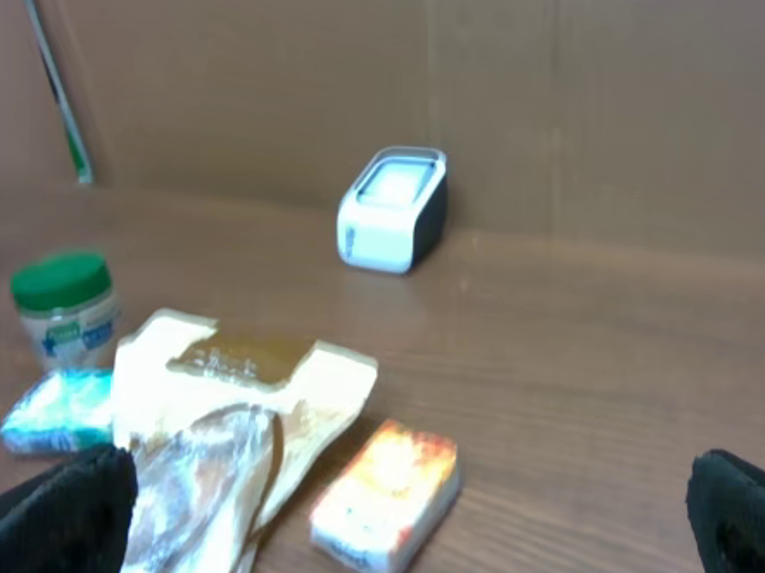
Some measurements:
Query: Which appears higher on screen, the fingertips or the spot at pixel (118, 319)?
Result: The spot at pixel (118, 319) is higher in the photo.
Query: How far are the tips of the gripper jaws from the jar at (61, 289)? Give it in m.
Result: Measured at the fingertips, my distance to the jar at (61, 289) is 0.404 m.
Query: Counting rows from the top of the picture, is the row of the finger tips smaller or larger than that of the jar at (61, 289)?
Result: The row number is larger for the finger tips.
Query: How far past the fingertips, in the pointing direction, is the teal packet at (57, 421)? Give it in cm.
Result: Along the tool axis, the teal packet at (57, 421) sits beyond the tool tip by 20.9 cm.
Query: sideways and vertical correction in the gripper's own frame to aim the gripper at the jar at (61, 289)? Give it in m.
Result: To center the jar at (61, 289) on the tool axis, the gripper moves 0.264 m to the left and 0.108 m down.
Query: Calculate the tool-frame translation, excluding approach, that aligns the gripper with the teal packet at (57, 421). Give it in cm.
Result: To line the gripper up with the teal packet at (57, 421) in its own frame, it should move 23.5 cm to the left and 16.5 cm down.
